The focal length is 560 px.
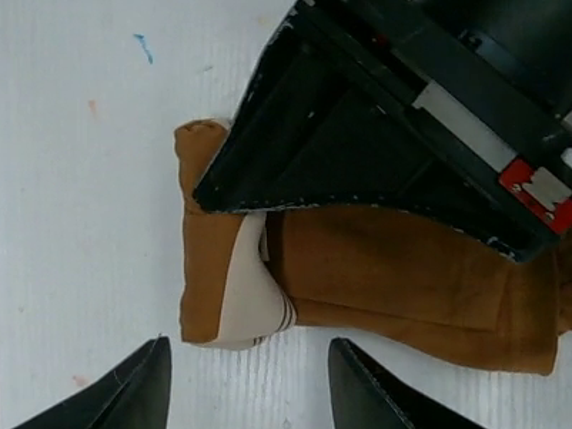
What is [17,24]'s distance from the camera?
268 millimetres

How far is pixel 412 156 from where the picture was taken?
0.165 meters

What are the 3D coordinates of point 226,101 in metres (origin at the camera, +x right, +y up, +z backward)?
(-0.027, 0.049, -0.248)

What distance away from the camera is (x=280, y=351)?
0.241 metres

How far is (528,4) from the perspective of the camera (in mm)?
143

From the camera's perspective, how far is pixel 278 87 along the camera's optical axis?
0.183 metres

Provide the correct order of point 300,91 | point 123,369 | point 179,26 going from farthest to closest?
1. point 179,26
2. point 300,91
3. point 123,369

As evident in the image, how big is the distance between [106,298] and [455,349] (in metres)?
0.155

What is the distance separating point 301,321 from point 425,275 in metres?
0.053

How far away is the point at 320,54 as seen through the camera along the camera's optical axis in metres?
0.171

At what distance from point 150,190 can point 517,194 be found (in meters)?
0.162

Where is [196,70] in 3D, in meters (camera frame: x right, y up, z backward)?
(-0.040, 0.064, -0.251)

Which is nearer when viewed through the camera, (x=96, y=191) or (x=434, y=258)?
(x=434, y=258)

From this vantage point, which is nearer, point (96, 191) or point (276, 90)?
point (276, 90)

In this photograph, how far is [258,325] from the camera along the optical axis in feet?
0.711

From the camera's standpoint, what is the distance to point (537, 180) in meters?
0.143

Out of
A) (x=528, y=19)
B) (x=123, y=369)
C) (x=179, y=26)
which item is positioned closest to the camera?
(x=123, y=369)

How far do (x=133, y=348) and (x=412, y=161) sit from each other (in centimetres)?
15.8

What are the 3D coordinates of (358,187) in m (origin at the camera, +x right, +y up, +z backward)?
(0.022, 0.008, -0.176)

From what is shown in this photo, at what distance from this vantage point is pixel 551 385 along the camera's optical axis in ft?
0.726

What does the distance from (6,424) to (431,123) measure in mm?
246

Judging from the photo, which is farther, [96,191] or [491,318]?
[96,191]

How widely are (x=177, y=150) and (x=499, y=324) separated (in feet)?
0.460
